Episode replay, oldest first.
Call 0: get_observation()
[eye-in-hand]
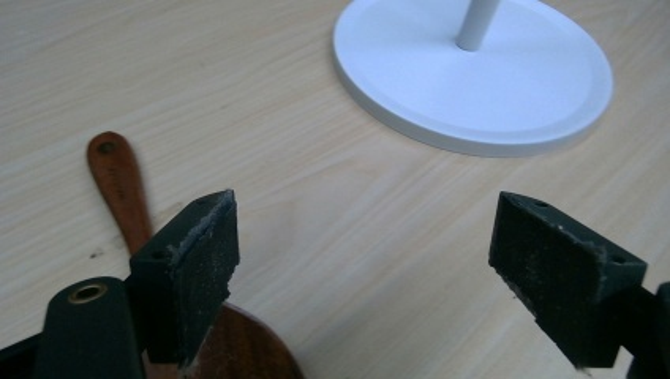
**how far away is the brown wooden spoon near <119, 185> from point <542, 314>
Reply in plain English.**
Roughly 19.9 cm.

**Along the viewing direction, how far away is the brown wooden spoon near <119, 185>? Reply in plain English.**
Around 18.5 cm.

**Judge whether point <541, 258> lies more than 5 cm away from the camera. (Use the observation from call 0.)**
yes

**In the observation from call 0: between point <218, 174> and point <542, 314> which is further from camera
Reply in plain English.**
Point <218, 174> is deeper.

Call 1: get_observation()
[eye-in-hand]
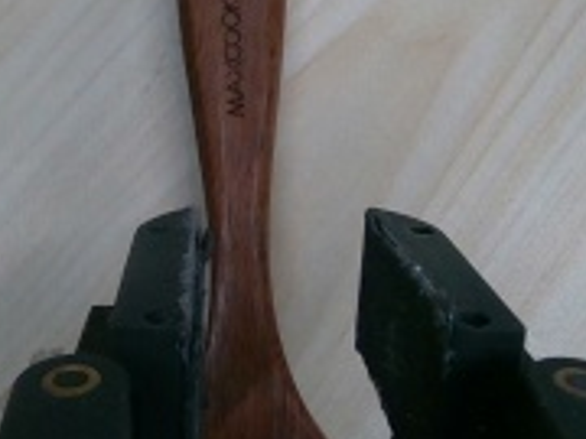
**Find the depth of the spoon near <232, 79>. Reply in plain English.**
14.5 cm or so.

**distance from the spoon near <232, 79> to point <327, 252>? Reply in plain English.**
Roughly 4.2 cm.

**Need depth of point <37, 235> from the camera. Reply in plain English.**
15.0 cm, roughly.

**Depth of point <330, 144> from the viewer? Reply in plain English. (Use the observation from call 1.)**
It's roughly 15.7 cm from the lens.

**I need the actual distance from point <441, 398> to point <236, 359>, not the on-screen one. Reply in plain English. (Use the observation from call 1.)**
I'd say 5.3 cm.

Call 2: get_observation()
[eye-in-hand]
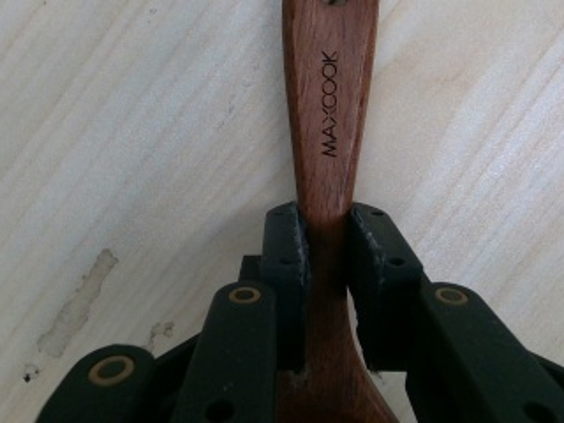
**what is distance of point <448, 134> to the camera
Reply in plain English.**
Point <448, 134> sits about 10.6 cm away.

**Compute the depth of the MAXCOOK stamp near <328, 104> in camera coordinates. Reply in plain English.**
Maybe 8.3 cm.

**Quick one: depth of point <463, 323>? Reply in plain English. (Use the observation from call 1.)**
7.8 cm from the camera.

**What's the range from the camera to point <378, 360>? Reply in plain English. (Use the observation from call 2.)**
Roughly 7.8 cm.

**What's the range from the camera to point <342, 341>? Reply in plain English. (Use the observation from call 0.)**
It's 15.4 cm away.

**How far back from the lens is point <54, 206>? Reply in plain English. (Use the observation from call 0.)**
Roughly 18.8 cm from the viewpoint.

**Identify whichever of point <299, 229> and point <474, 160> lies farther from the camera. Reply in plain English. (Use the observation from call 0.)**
It's point <474, 160>.

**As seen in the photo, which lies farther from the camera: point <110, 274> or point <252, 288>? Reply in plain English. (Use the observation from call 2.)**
Point <110, 274> lies farther out.

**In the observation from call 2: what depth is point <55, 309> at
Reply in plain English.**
It's roughly 11.7 cm from the lens.

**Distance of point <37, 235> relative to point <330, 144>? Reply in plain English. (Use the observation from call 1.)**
About 6.7 cm apart.

